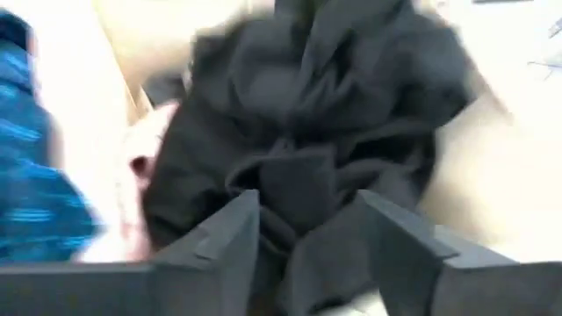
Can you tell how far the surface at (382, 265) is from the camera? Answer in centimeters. 8.4 cm.
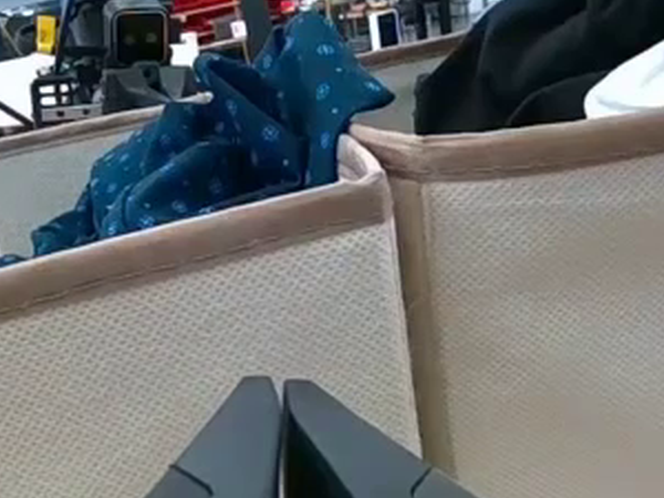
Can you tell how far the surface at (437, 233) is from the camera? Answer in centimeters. 16.5 cm.
